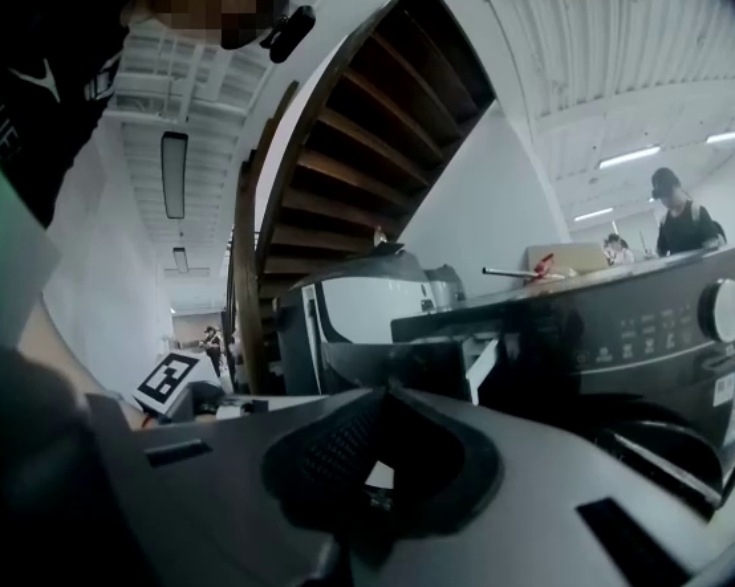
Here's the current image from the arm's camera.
What's the depth of point (461, 276) in this frame, in centimeters? Leave out the unit.
162
Check which of point (472, 113) and point (559, 320) is farther from the camera.
point (472, 113)
Checking: how far is point (433, 174) from my camera right now, in centimeters? Leave out the unit.
166
Depth estimate for point (381, 248), please. Measure in centimeters. Leave out the unit.
78
